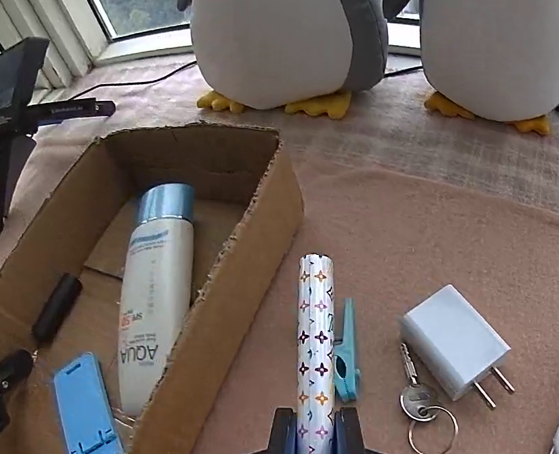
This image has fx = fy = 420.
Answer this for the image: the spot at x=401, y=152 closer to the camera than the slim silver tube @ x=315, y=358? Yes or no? no
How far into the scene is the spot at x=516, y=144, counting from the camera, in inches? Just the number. 11.1
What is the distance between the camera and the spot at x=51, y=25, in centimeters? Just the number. 51.7
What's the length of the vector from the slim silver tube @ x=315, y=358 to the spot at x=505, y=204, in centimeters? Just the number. 19.6
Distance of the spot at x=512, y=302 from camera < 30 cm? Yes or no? yes
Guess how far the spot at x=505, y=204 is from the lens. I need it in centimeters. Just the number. 24.5
